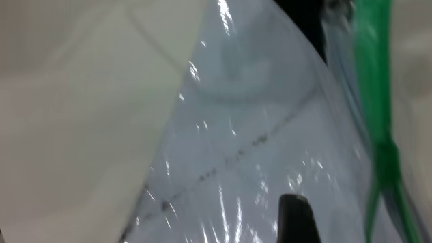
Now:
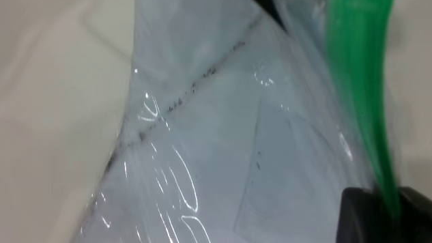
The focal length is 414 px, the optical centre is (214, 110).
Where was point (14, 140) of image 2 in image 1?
[64, 112]
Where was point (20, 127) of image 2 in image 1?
[71, 101]
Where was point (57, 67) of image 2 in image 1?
[115, 49]
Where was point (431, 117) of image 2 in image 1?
out of view
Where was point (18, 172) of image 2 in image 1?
[63, 143]
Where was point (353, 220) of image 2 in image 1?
on the gripper
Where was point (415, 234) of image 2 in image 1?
on the gripper
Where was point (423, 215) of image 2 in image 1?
on the gripper
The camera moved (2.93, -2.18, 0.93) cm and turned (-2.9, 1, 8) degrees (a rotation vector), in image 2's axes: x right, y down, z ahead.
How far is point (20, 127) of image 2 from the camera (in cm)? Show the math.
Match in image 1: (71, 101)
Lens distortion: small
Corrected for the turn = (71, 101) rotated by (2.9, -1, -8) degrees = (61, 101)
Disparity in x = 61 - 20 = 41 px
Pixels from centre = 61 - 214 = -153 px
Depth = (focal length × move right - pixels from centre × move ahead) / disparity = (414 × 2.93 - (-153) × 0.93) / 41 = (1213.02 - (-142.29)) / 41 = 1355.31 / 41 = 33.1 cm
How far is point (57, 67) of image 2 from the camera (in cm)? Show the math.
Match in image 1: (115, 49)
Lens distortion: small
Corrected for the turn = (115, 49) rotated by (2.9, -1, -8) degrees = (97, 42)
Disparity in x = 97 - 57 = 40 px
Pixels from centre = 97 - 214 = -117 px
Depth = (focal length × move right - pixels from centre × move ahead) / disparity = (414 × 2.93 - (-117) × 0.93) / 40 = (1213.02 - (-108.81)) / 40 = 1321.83 / 40 = 33.0 cm
